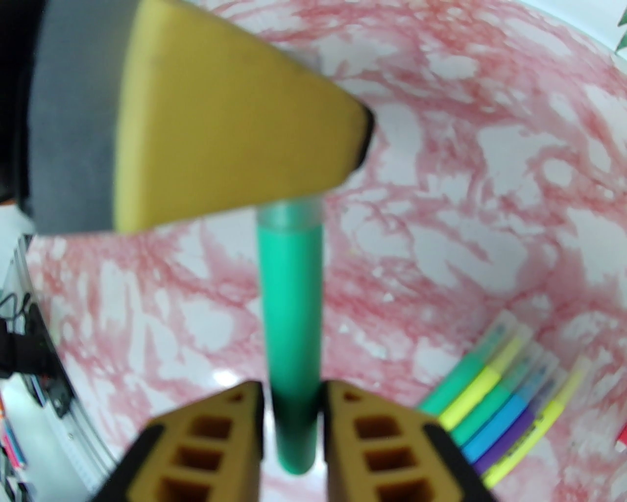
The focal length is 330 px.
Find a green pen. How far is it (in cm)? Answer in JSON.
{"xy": [499, 394], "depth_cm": 15.1}
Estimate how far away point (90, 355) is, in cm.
31.1
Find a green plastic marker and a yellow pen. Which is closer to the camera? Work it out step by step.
Green plastic marker: pixel (288, 225), depth ≈ 6.9 cm
Yellow pen: pixel (497, 366), depth ≈ 15.8 cm
Depths: 6.9 < 15.8
Closer: green plastic marker
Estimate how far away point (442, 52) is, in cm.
24.9
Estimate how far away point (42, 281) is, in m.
0.404
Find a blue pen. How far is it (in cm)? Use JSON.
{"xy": [488, 435], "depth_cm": 14.3}
